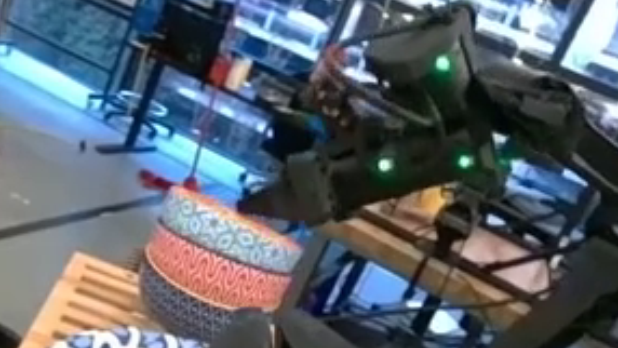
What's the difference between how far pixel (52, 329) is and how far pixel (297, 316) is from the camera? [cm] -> 40 centimeters
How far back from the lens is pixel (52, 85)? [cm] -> 547 centimeters
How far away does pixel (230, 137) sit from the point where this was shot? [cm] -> 525 centimeters
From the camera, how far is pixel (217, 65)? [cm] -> 499 centimeters
